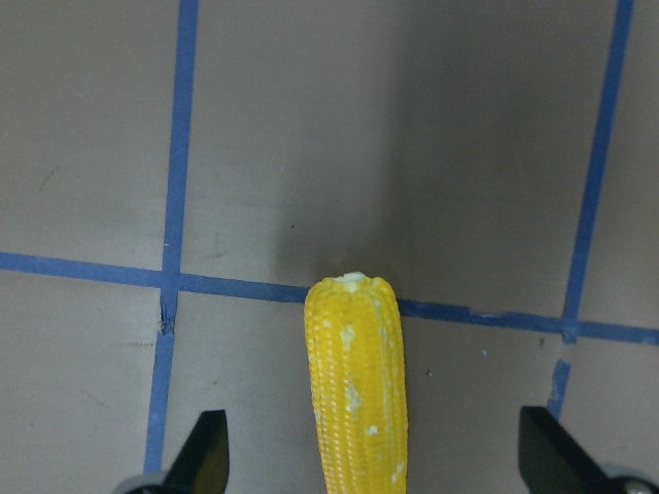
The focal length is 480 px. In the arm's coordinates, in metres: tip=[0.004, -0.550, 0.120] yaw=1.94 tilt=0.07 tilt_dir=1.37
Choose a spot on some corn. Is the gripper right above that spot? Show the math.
Corn: at (353, 334)
Spot straight below the gripper: (349, 344)
Offset right in the picture ≈ 0.002 m
Offset up in the picture ≈ 0.005 m
Picture right, in the arm's axes = (cos(yaw), sin(yaw)) = (cos(1.94), sin(1.94)) = (-0.361, 0.933)
Picture up, in the arm's axes = (-sin(yaw), cos(yaw)) = (-0.933, -0.361)
Move = offset right × picture right + offset up × picture up = 0.002 × (-0.361, 0.933) + 0.005 × (-0.933, -0.361) = (-0.005, 0.000) m
New position = tip + move = (0.004, -0.550) + (-0.005, 0.000) = (-0.001, -0.550) m
Distance to move = √((-0.005)² + 0.000²) = 0.005 m
Lined up (within 0.02 m)? 0.005 < 0.02, so yes
